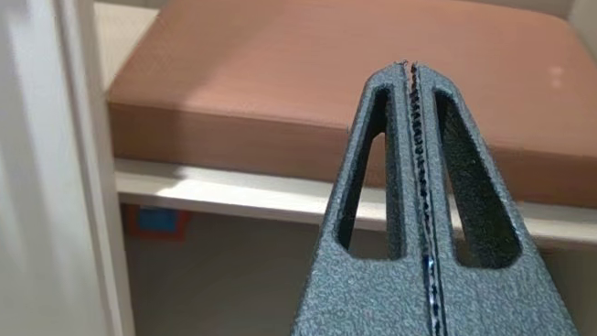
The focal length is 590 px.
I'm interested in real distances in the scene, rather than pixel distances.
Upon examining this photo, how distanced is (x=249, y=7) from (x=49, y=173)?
1.399 ft

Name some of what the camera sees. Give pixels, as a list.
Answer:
- brown bench cushion [367,58]

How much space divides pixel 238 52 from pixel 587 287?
59.4 cm

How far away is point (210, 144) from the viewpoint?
0.698 m

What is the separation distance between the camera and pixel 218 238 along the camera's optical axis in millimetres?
1080

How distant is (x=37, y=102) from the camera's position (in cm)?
51.1

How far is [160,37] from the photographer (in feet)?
2.566

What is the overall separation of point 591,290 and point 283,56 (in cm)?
54.2

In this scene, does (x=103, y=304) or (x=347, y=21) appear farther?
(x=347, y=21)

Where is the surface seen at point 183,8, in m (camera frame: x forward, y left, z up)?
(0.856, 0.168, 0.232)

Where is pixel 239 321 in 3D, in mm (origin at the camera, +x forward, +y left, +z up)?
(956, 90, -239)

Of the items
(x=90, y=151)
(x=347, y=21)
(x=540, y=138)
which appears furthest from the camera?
(x=347, y=21)

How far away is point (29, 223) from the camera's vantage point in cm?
59.8

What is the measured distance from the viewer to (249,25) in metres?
0.829

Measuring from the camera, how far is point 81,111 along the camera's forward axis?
52.4 centimetres

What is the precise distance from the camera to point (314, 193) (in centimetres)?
70.0

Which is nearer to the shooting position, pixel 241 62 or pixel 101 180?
pixel 101 180

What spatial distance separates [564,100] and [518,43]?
15.7cm
